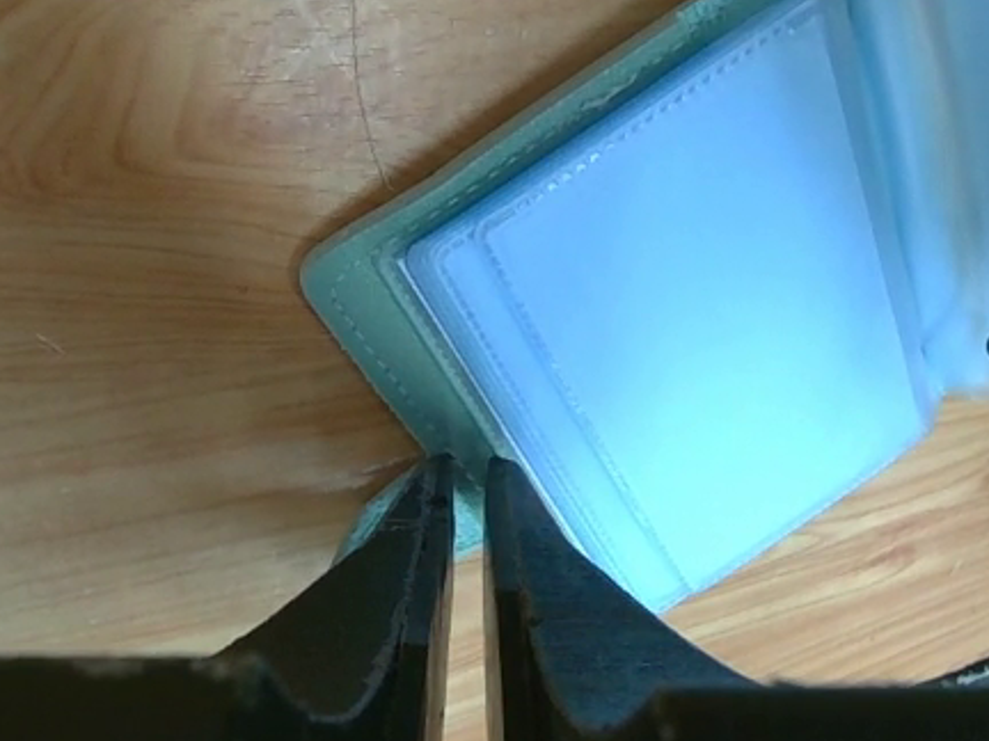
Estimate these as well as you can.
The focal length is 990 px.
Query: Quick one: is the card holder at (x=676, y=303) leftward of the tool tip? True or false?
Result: False.
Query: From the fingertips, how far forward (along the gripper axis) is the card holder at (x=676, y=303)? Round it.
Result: 2cm.
